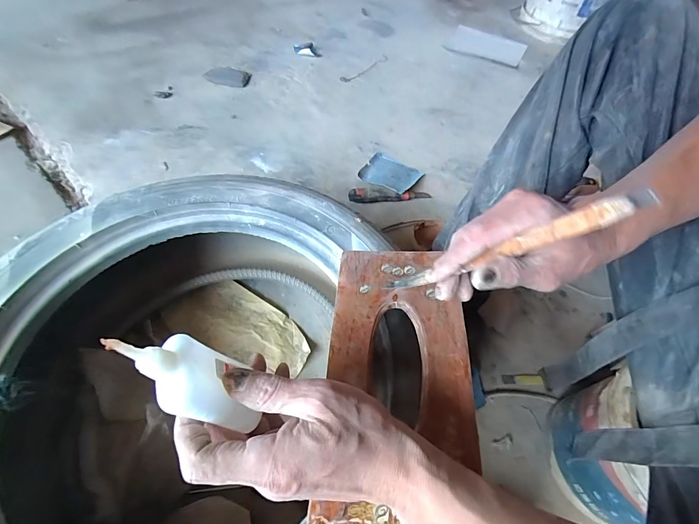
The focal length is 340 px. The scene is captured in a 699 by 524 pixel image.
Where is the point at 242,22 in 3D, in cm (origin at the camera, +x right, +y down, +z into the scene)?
(-39.8, -89.6, 128.0)

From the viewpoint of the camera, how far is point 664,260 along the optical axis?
13.09 inches

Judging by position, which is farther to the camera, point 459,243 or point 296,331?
point 296,331

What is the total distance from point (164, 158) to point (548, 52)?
4.594ft

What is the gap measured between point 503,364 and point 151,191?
2.109 ft

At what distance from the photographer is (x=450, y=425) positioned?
0.870 feet

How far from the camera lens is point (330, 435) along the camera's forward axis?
0.636 feet

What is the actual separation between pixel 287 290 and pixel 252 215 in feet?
0.637

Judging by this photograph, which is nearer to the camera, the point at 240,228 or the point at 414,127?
the point at 240,228

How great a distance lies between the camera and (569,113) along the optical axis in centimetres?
40.1

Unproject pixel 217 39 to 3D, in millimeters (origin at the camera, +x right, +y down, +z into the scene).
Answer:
(-457, -771, 1186)

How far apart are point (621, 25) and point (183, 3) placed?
150.7 cm

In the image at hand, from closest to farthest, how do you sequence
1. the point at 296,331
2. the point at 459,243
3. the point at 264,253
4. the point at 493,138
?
1. the point at 459,243
2. the point at 296,331
3. the point at 264,253
4. the point at 493,138

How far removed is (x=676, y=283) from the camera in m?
0.327

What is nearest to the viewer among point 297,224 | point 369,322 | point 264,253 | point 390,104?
point 369,322

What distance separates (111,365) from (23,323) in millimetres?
137

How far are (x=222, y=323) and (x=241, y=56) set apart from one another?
948 millimetres

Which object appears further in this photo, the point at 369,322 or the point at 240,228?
the point at 240,228

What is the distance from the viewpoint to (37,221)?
734 millimetres

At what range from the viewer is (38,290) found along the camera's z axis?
424mm

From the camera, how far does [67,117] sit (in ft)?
2.909

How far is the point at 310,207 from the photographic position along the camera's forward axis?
503 mm

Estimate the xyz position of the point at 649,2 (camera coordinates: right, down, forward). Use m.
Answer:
(0.297, -0.257, 0.340)
